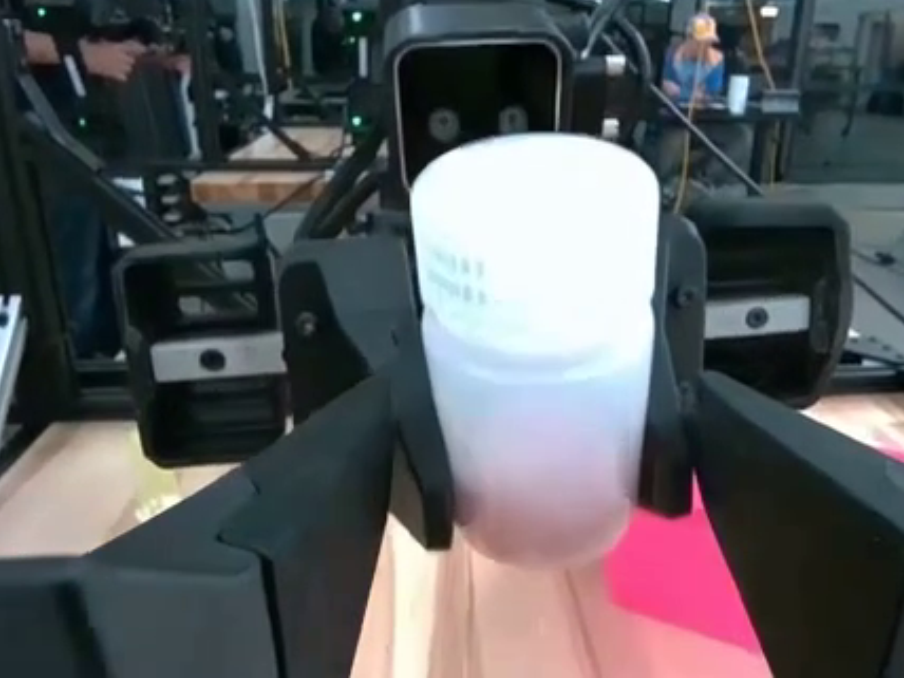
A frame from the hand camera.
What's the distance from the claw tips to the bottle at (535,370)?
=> About 2.4 centimeters.
